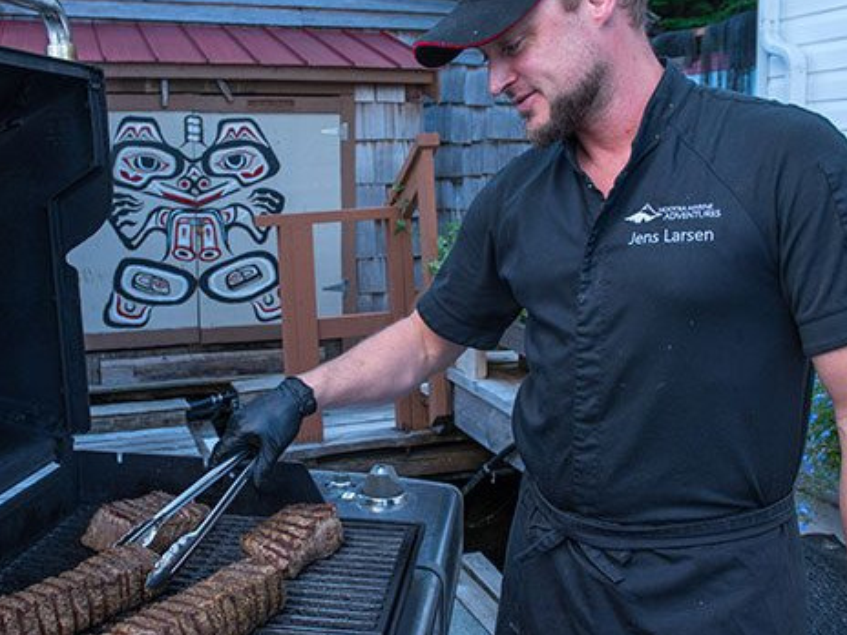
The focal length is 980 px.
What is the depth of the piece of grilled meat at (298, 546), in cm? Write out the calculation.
Edges: (244, 558), (332, 505)
Real span ≈ 22.6 cm
Span in pixels = sqrt((332 - 244)^2 + (558 - 505)^2) = 103 px
Depth = focal length * real span / span in pixels = 980 * 22.6 / 103 = 215.0 cm
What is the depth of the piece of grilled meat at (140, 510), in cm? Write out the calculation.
Edges: (87, 522), (200, 520)
Real span ≈ 26.3 cm
Span in pixels = sqrt((200 - 87)^2 + (522 - 520)^2) = 113 px
Depth = focal length * real span / span in pixels = 980 * 26.3 / 113 = 228.1 cm
